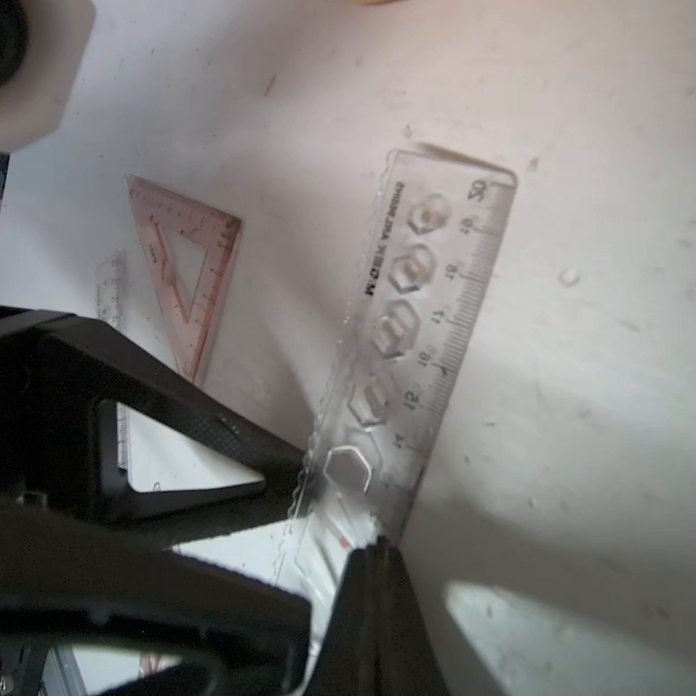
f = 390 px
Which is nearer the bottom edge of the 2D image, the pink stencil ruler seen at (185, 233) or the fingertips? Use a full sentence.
The fingertips are nearer the bottom of the 2D image than the pink stencil ruler seen at (185, 233).
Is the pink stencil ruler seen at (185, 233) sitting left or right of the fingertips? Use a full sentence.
Relative to my fingers, the pink stencil ruler seen at (185, 233) is on my left.
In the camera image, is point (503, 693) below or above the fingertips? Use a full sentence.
Point (503, 693) appears below the fingertips in the camera image.
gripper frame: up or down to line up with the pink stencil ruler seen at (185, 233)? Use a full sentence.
To aim directly at the pink stencil ruler seen at (185, 233), the end effector must shift, in its own frame, up.
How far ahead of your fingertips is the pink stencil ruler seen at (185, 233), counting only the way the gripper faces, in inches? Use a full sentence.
The along-axis distance from the fingertips to the pink stencil ruler seen at (185, 233) works out to 4.1 inches.
